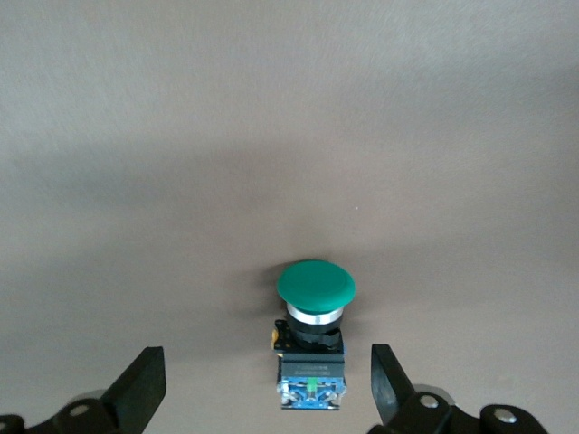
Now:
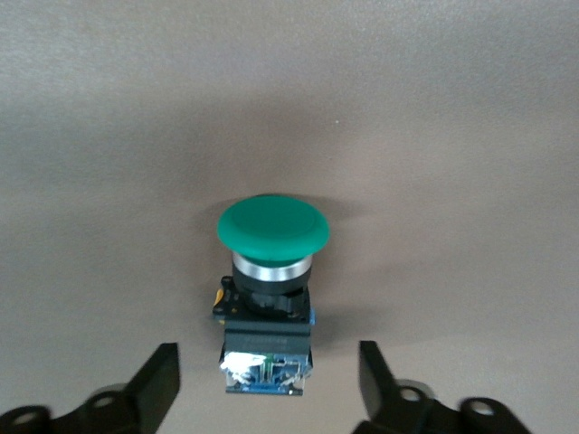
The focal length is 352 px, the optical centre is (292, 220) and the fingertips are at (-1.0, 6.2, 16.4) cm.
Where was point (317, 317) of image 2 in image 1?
[345, 349]
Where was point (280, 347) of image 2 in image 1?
[322, 372]
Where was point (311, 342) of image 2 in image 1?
[345, 367]
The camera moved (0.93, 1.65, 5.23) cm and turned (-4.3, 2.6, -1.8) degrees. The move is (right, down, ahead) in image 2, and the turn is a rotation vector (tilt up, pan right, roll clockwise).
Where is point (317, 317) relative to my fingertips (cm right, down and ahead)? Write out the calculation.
In image 1: (345, 349)
Lens distortion: small
With the camera's turn undone = (345, 349) rotated by (4.3, -2.6, 1.8) degrees = (324, 320)
Disparity in x = 324 - 317 = 7 px, too small to triangulate
Estimated depth: about 16.3 cm
Right of the camera = (x - centre x) * depth / focal length = (317 - 292) * 16.3 / 352 = 1.2 cm
Down from the camera = (y - centre y) * depth / focal length = (317 - 220) * 16.3 / 352 = 4.5 cm
From the fingertips = (right, down, depth) - fingertips = (1.2, 4.5, 16.3) - (-1.0, 6.2, 16.4) = (2.2, -1.7, -0.1) cm
Between the fingers? maybe
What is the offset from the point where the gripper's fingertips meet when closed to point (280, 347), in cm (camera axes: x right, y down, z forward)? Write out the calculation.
In image 1: (322, 372)
Lens distortion: small
With the camera's turn undone = (322, 372) rotated by (4.3, -2.6, 1.8) degrees = (301, 342)
Disparity in x = 301 - 280 = 21 px
Pixels from centre = 301 - 292 = 9 px
Depth = (focal length * move right - pixels from centre * move ahead) / disparity = (352 * 0.93 - 9 * 5.23) / 21 = (327.36 - 47.07) / 21 = 280.29 / 21 = 13.3 cm
Right of the camera = (x - centre x) * depth / focal length = (280 - 292) * 13.3 / 352 = -0.5 cm
Down from the camera = (y - centre y) * depth / focal length = (347 - 220) * 13.3 / 352 = 4.8 cm
From the fingertips = (right, down, depth) - fingertips = (-0.5, 4.8, 13.3) - (-1.0, 6.2, 16.4) = (0.5, -1.4, -3.1) cm
Between the fingers? maybe
